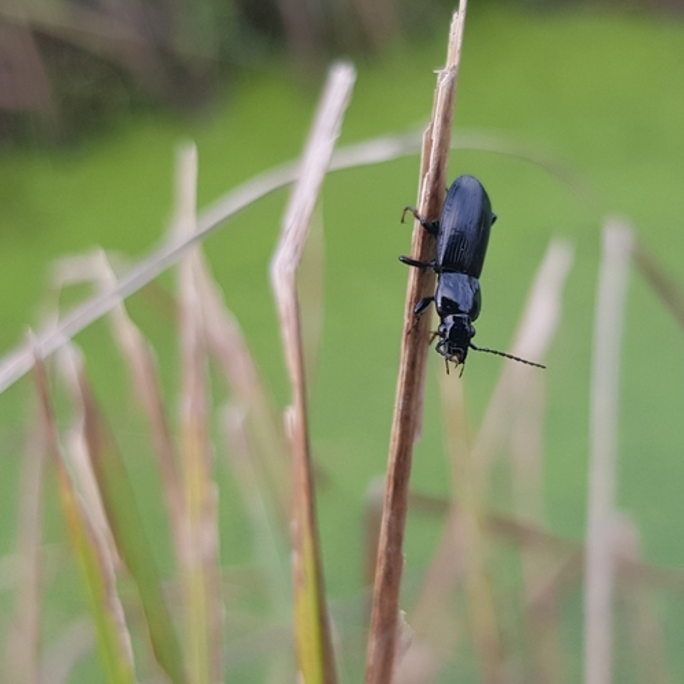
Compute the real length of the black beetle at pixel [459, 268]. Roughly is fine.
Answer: 15 millimetres
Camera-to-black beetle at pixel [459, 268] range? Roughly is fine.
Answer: 78 millimetres
